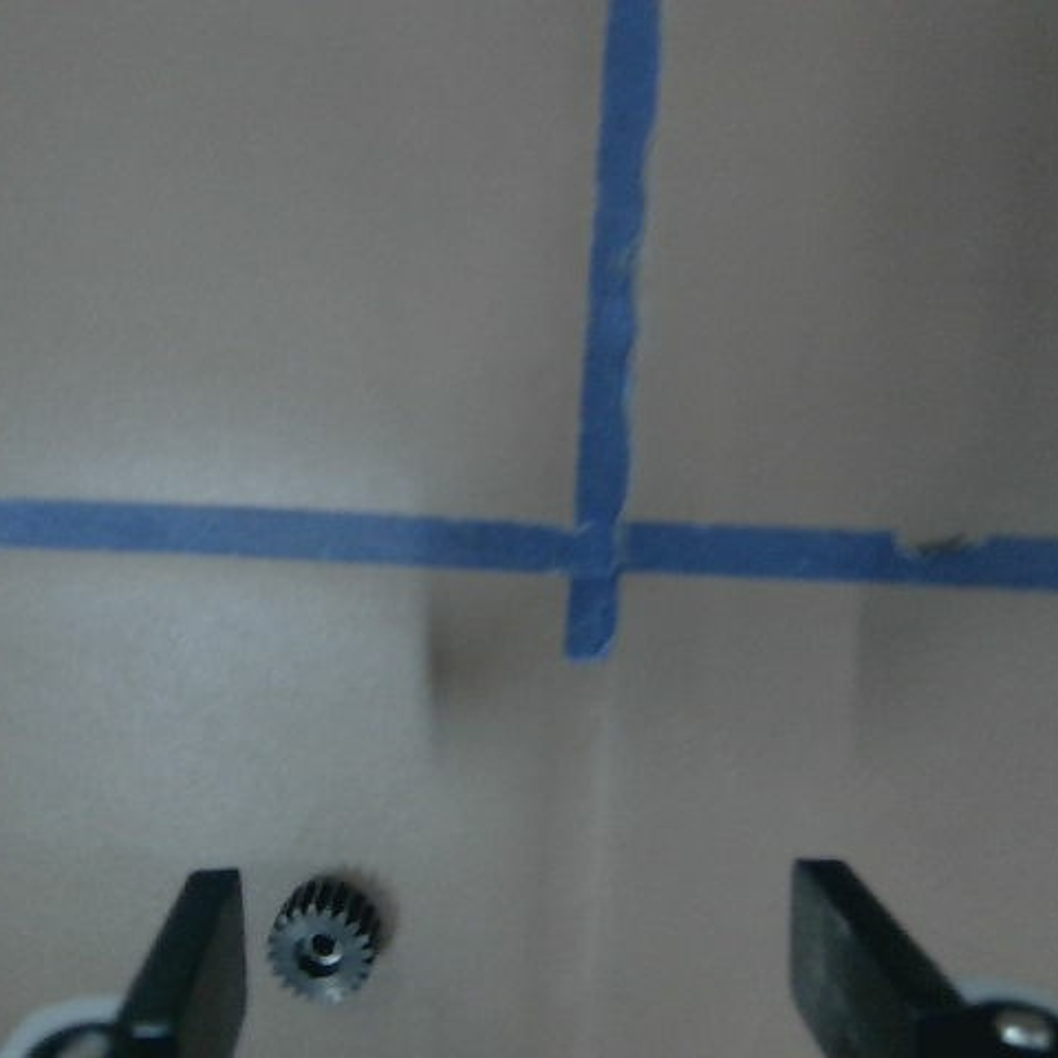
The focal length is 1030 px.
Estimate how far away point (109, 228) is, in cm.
19.5
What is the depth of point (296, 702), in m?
0.207
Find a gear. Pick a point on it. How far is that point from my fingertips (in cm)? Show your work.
Where the fingertips would meet: pixel (511, 898), depth ≈ 16.0 cm
Gear: pixel (327, 926), depth ≈ 20.4 cm
Forward = object depth - fingertip depth = 20.4 - 16.0 = 4.4 cm
Right of the fingertips ≈ -3.4 cm
Down from the fingertips ≈ 2.2 cm
Distance = sqrt(forward^2 + right^2 + down^2) = sqrt(4.4^2 + (-3.4)^2 + 2.2^2) = 6.0 cm
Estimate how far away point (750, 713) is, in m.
0.198
